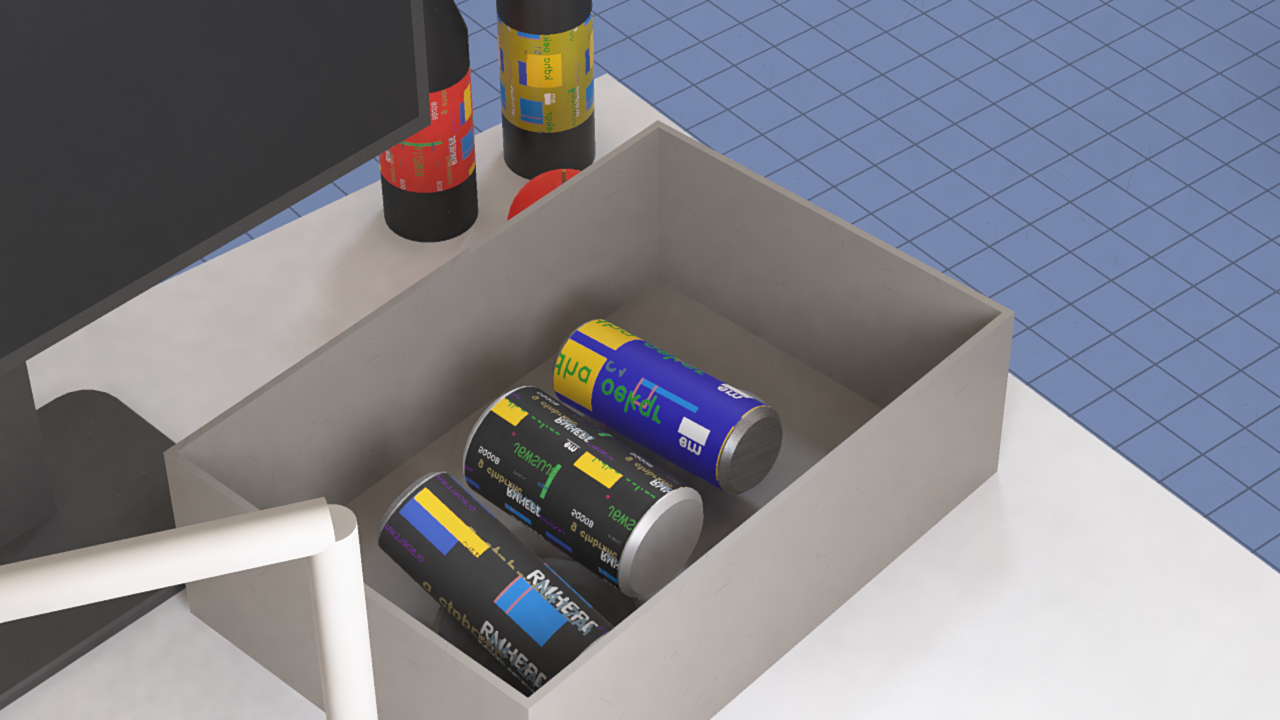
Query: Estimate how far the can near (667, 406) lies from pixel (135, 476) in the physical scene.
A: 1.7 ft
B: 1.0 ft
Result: B: 1.0 ft
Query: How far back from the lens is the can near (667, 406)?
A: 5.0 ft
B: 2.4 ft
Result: A: 5.0 ft
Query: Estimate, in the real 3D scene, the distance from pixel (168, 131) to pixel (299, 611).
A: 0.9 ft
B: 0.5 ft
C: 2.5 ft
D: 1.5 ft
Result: A: 0.9 ft
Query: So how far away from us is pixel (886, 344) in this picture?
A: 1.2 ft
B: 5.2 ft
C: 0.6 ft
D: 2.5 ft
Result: B: 5.2 ft
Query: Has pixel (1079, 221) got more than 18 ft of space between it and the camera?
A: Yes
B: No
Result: B: No
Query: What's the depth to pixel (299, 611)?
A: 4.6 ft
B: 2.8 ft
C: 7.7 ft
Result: A: 4.6 ft
